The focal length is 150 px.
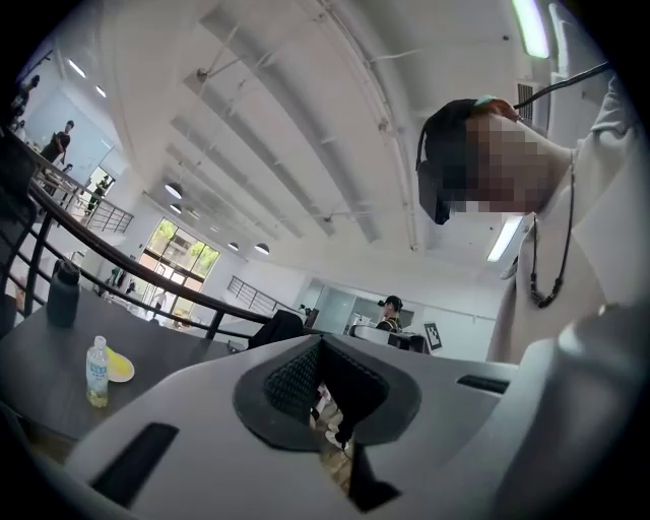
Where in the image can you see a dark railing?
(111, 255)

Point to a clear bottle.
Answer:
(95,371)

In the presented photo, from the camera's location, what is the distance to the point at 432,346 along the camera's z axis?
8.54 inches

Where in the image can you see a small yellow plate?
(121, 366)

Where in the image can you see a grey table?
(61, 356)
